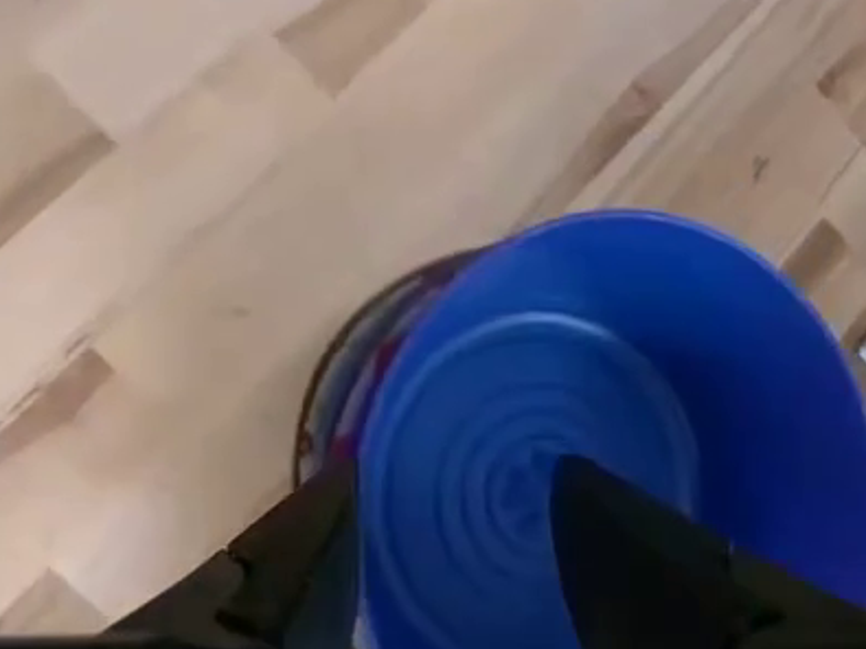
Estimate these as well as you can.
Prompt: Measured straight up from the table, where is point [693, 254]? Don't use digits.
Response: thirteen centimetres

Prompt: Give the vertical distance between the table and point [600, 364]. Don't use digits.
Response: ten centimetres

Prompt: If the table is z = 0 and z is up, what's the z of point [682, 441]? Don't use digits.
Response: ten centimetres

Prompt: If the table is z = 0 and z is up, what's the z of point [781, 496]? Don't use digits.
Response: twelve centimetres

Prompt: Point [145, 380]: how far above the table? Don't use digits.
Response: zero centimetres

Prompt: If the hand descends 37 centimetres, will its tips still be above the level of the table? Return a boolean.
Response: false

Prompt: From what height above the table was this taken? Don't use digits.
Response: twenty-six centimetres

